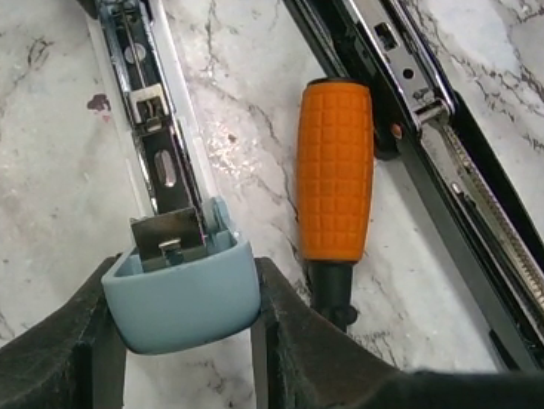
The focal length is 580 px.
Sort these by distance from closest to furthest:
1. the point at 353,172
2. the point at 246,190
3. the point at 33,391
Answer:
the point at 33,391, the point at 353,172, the point at 246,190

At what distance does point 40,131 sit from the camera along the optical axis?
0.718 ft

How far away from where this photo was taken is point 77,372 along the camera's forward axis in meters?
0.083

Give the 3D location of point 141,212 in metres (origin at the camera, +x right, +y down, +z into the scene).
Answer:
(-0.050, 0.003, 0.217)

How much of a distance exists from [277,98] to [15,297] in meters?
0.125

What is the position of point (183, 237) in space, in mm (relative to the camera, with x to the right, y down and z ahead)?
(-20, 8, 131)

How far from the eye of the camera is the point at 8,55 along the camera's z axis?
22.2cm

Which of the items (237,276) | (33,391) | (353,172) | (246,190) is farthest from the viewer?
(246,190)

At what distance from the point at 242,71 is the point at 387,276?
9.7cm

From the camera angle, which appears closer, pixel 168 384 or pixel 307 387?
pixel 307 387

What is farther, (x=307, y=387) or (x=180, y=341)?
(x=180, y=341)

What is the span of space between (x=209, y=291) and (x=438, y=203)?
0.125 m

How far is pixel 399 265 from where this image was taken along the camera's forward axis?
0.223 metres

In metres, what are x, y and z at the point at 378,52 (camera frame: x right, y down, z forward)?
(0.036, -0.052, 0.203)

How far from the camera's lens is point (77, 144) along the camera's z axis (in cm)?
21.9

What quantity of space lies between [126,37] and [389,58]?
9.3 centimetres

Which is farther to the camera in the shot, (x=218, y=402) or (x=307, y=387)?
(x=218, y=402)

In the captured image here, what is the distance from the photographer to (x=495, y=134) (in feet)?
0.769

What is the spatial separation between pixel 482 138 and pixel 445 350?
7.8 cm

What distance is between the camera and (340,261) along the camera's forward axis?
0.202m

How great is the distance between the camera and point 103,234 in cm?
21.5

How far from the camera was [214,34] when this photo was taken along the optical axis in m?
0.231

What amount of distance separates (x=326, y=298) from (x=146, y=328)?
10.4 centimetres
